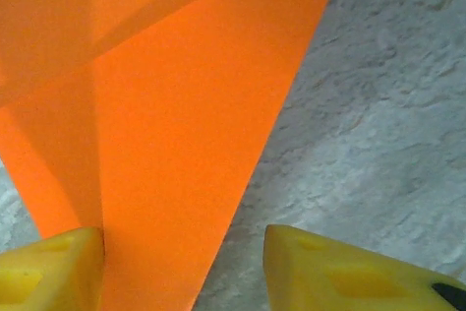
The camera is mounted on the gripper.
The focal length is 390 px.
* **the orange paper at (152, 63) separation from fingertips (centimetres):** 4.5
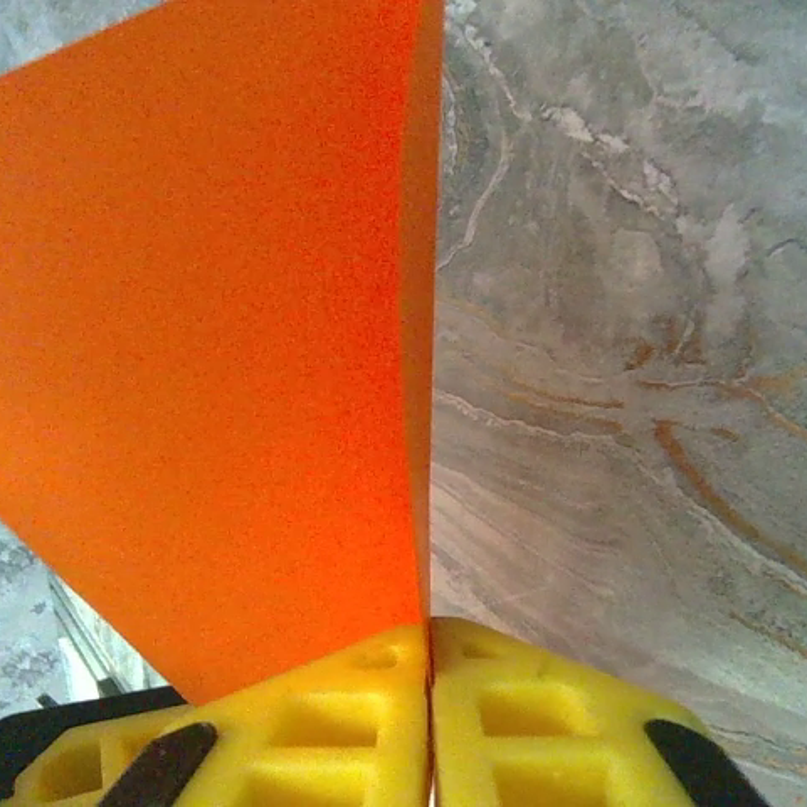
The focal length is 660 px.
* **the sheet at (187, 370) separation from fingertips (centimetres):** 5.4
